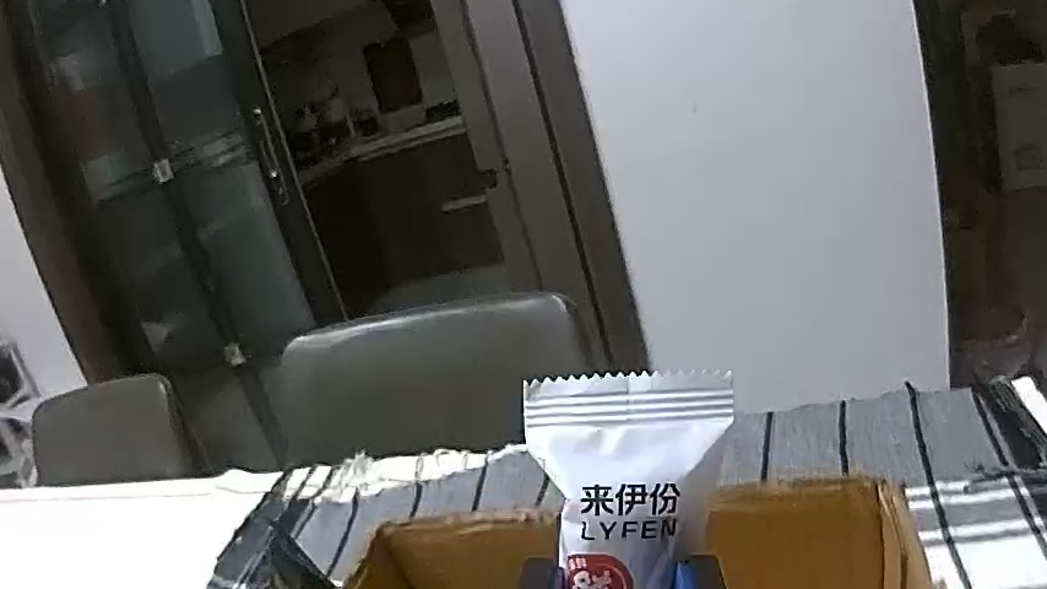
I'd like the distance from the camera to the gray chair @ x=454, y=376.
about 72.6 centimeters

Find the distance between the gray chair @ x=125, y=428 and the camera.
about 81.9 centimeters

